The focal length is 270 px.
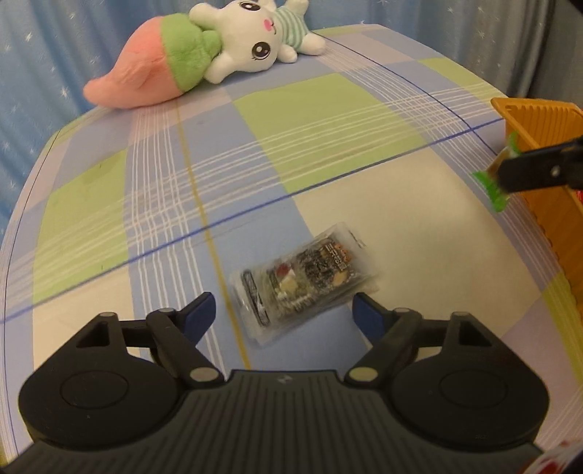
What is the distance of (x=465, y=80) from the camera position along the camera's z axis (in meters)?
0.294

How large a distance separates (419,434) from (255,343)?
0.429 ft

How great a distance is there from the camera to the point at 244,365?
15.1 cm

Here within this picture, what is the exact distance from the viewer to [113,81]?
28.1 centimetres

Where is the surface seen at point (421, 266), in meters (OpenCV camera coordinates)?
(0.094, 0.024, 0.169)

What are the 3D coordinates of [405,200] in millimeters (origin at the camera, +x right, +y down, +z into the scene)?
(95, -24, 199)

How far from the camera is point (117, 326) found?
78 millimetres

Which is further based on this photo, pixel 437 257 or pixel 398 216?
pixel 398 216

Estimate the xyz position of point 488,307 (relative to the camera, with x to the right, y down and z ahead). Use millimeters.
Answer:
(140, 52, 143)

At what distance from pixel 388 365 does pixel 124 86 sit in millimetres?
402

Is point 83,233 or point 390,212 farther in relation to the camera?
point 83,233

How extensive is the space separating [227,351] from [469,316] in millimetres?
137

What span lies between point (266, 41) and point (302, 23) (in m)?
0.095

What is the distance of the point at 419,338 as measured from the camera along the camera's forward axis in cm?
8.5

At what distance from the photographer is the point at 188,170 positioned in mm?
249

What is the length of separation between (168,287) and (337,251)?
0.124m

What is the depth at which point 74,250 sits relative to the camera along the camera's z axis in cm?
21.9

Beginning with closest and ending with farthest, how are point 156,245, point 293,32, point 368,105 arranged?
point 156,245
point 368,105
point 293,32

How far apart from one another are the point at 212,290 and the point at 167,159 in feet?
0.532

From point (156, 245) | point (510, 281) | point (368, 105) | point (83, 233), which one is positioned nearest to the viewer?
point (510, 281)

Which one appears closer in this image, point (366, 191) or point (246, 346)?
point (246, 346)

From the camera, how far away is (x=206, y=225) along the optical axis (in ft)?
0.694

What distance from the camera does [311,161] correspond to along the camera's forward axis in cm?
23.3
